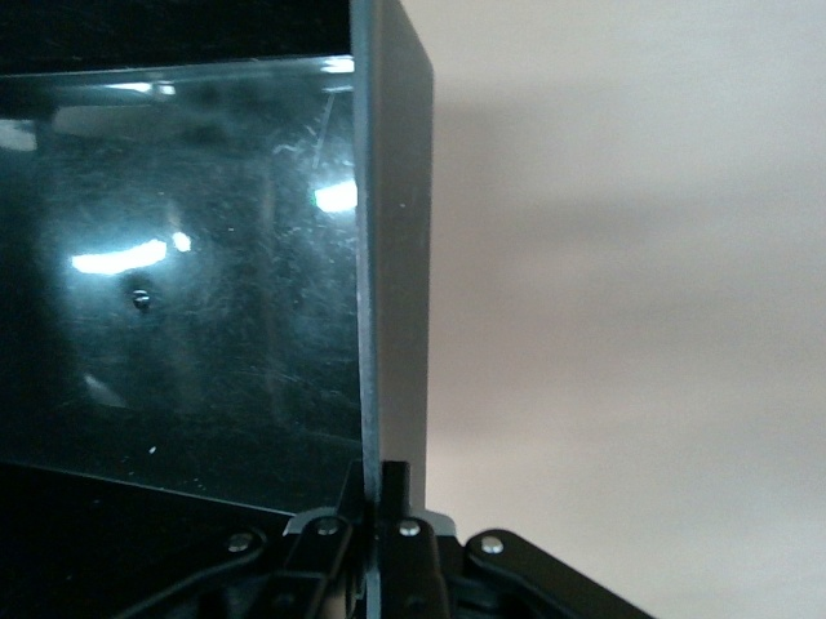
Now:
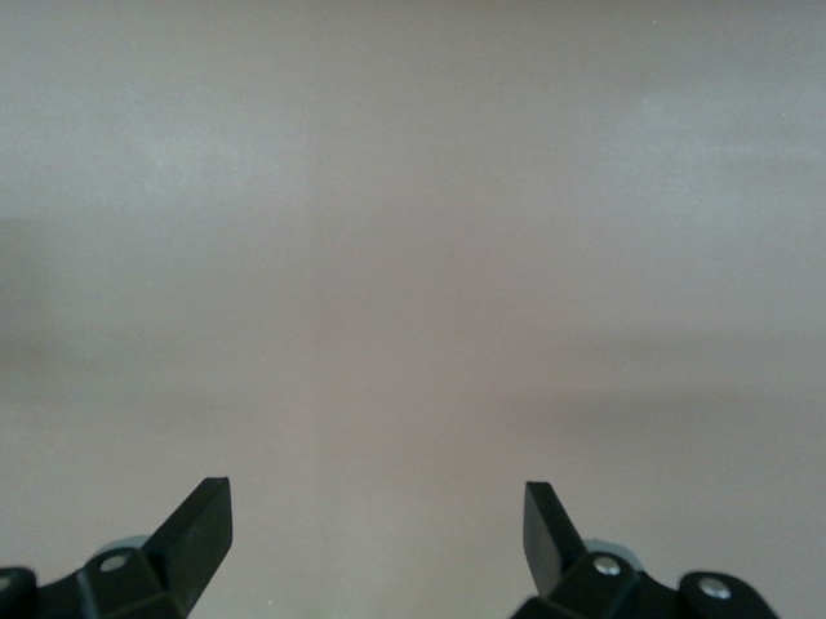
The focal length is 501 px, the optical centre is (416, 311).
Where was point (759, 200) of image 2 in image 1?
out of view
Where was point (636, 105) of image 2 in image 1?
out of view
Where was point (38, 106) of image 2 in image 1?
out of view
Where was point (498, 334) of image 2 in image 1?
[710, 311]
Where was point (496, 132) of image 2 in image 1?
out of view
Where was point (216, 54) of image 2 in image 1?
out of view
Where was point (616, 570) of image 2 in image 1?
on the gripper
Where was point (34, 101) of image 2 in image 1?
out of view
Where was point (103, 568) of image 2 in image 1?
on the gripper
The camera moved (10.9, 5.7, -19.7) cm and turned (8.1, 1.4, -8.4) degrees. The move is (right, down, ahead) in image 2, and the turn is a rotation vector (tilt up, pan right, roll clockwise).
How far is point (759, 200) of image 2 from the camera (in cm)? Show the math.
In image 1: out of view, so can't triangulate
Estimated depth: about 53.3 cm
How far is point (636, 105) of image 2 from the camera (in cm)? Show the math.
In image 1: out of view, so can't triangulate
Estimated depth: about 52.1 cm
